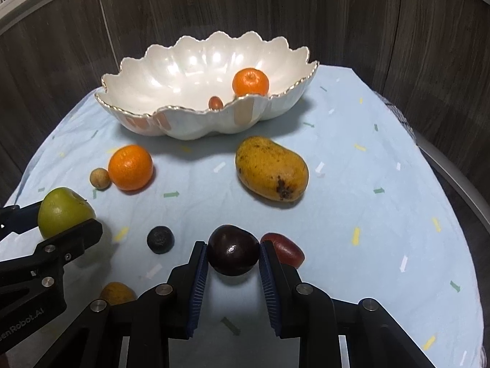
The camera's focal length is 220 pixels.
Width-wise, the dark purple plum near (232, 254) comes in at 28 millimetres.
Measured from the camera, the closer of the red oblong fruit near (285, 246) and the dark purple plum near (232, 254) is the dark purple plum.
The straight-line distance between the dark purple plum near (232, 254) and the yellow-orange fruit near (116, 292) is 82 millimetres.
